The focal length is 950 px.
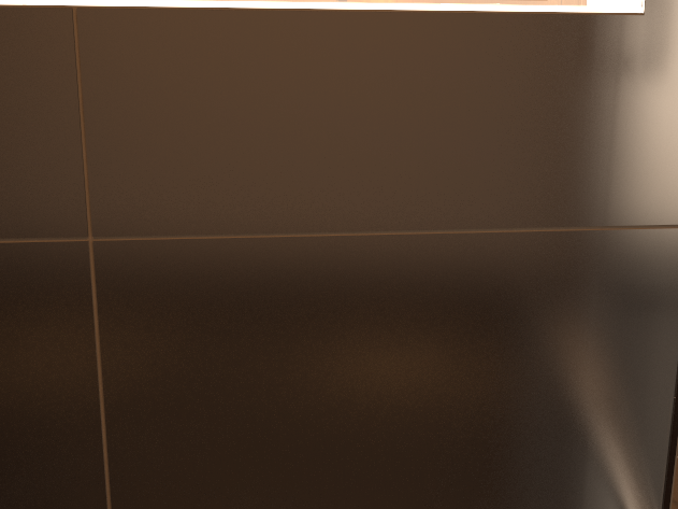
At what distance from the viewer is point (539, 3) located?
216cm

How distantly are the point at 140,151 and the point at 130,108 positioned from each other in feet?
0.32

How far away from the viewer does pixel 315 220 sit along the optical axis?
7.40ft

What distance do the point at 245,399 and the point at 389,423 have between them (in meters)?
0.37

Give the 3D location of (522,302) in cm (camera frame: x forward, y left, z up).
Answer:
(237, -46, -12)

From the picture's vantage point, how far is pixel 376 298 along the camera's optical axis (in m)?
2.33

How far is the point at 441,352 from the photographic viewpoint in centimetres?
239

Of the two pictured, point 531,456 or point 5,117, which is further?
point 531,456

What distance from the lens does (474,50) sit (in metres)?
2.17

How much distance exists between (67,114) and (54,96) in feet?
0.15

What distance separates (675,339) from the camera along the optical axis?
2.44m

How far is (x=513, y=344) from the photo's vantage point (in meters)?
2.40

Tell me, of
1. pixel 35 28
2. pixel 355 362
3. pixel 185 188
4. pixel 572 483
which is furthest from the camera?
pixel 572 483

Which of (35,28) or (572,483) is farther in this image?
(572,483)

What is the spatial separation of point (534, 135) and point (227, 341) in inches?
35.0

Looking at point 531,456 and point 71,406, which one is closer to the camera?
point 71,406

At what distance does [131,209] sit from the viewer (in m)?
2.21

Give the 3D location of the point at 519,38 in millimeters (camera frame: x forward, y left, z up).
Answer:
(2171, -416, 498)

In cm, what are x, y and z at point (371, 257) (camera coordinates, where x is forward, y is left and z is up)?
(230, -8, -1)

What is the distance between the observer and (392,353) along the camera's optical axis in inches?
93.5

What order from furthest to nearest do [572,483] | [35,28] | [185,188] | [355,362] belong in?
[572,483] > [355,362] > [185,188] > [35,28]

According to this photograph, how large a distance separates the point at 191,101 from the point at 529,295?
943 mm

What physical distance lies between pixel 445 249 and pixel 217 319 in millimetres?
573
